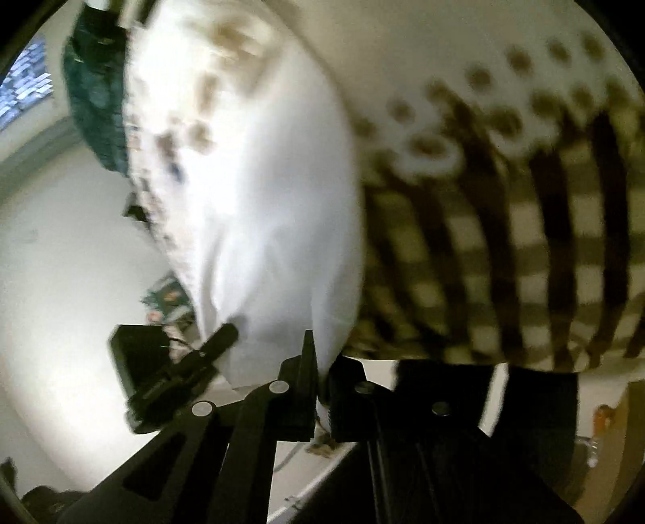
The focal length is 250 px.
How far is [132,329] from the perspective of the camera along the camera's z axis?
18.1cm

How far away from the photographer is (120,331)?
0.171 metres
